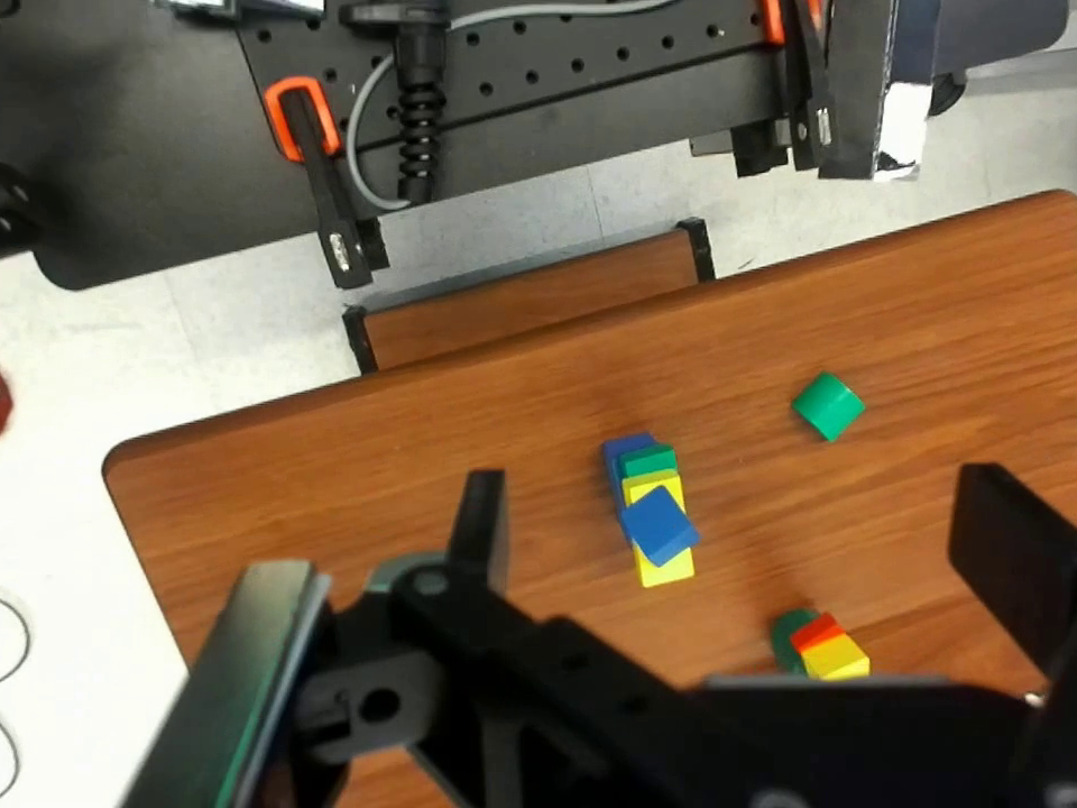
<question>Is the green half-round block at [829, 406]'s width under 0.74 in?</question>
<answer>No</answer>
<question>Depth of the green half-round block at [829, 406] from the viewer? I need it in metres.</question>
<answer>0.505</answer>
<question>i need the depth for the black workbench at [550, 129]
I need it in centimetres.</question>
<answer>46.0</answer>
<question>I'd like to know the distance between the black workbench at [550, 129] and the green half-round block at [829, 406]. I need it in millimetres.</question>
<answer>234</answer>
